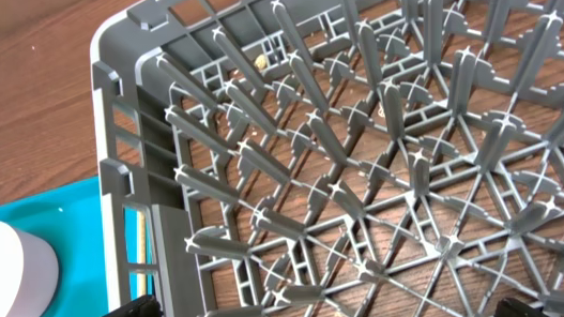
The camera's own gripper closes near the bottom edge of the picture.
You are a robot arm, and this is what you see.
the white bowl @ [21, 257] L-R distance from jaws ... 29 cm left
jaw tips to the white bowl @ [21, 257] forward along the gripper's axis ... 19 cm
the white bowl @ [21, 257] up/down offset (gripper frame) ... 12 cm down
